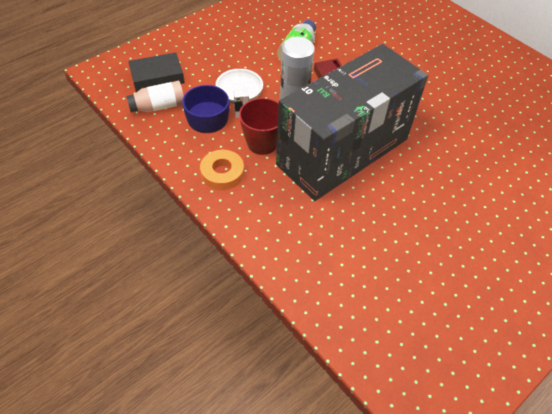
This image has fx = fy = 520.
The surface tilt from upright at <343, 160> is 0 deg.
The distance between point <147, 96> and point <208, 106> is 11 cm.
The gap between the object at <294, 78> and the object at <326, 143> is 6 cm.
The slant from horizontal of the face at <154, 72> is 1 deg.
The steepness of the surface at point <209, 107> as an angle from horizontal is 0 deg.
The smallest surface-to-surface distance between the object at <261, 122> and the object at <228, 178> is 3 cm.
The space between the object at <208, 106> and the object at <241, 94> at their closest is 1 cm.
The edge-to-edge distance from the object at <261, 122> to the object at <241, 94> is 3 cm.
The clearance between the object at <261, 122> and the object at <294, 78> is 5 cm.
